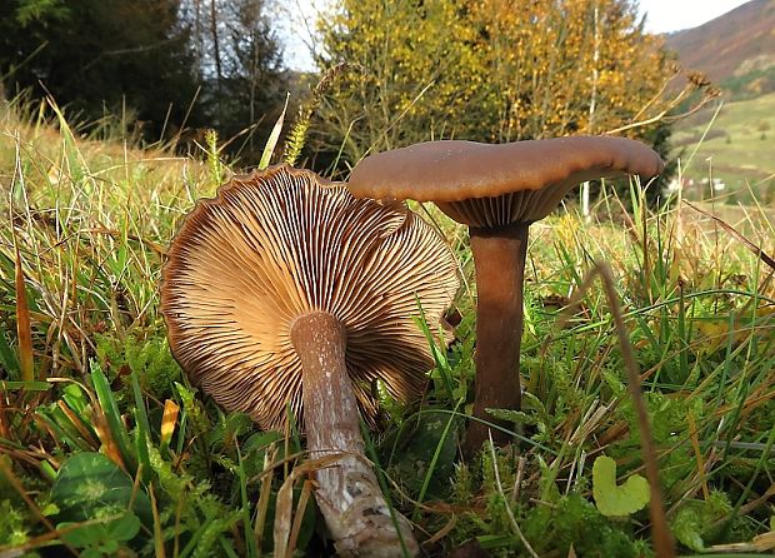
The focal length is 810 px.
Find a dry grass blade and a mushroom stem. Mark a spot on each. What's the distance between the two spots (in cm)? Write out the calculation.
Dry grass blade: pixel (24, 325), depth ≈ 19.4 cm
Mushroom stem: pixel (496, 325), depth ≈ 19.2 cm
Gap in the image plane ≈ 11.3 cm
Depth gap = 19.4 - 19.2 = 0.2 cm
Distance = √(gap in the image plane² + depth gap²) = √(11.3² + 0.2²) = 11.3 cm
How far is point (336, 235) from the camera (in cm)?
21.8
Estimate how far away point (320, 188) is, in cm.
20.7
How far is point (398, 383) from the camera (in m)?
0.240
